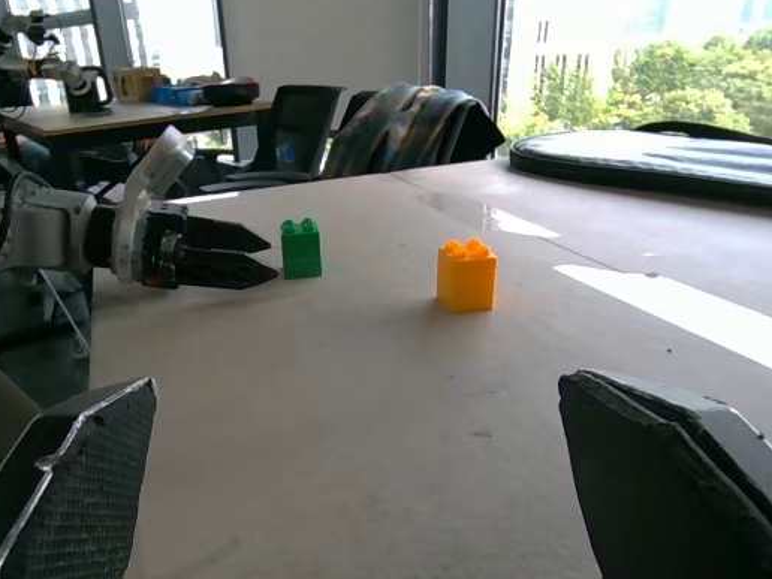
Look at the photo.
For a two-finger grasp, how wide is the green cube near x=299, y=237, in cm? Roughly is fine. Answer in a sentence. I'd put it at 3 cm.
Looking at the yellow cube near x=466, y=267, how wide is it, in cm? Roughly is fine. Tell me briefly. Maybe 4 cm.
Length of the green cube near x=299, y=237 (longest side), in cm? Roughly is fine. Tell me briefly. Somewhere around 4 cm.
